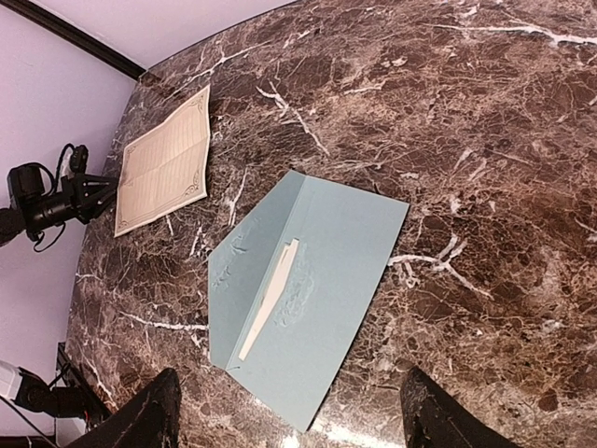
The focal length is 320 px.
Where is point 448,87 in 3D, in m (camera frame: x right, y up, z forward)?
(0.147, 0.127, 0.253)

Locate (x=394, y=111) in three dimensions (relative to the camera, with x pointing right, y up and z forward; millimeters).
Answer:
(99, 107, 280)

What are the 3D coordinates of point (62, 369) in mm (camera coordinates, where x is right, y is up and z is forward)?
(-478, -304, 509)

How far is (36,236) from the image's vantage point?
0.48m

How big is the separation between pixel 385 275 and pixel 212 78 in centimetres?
41.2

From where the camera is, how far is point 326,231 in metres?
0.29

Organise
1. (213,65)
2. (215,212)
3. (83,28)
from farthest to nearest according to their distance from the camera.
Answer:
(83,28) → (213,65) → (215,212)

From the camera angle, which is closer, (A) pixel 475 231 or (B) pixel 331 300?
(A) pixel 475 231

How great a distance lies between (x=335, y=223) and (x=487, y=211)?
0.13m

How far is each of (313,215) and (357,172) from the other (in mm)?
57

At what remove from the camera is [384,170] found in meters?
0.27

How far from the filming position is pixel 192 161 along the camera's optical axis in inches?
17.14

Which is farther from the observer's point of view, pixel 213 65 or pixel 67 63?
pixel 67 63

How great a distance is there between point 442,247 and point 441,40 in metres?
0.21

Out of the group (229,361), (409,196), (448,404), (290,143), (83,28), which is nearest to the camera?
(448,404)

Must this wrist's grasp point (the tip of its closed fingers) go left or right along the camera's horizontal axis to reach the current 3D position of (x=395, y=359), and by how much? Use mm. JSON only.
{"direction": "right", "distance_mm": 82}

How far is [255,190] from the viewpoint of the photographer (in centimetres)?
35.1

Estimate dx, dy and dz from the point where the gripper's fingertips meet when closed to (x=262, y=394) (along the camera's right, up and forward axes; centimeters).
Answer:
(-2.6, -11.0, 18.3)

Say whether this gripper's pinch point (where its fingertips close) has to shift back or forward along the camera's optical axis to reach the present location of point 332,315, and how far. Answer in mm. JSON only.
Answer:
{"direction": "forward", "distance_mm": 167}

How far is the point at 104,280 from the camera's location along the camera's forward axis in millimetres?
512

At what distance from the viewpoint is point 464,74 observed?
246mm

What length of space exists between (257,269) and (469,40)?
0.32 meters

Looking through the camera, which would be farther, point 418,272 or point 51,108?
point 51,108

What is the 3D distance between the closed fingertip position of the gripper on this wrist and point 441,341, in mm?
164

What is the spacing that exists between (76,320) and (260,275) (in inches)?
20.54

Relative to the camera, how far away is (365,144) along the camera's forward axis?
28.9cm

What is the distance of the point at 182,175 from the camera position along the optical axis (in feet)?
1.45
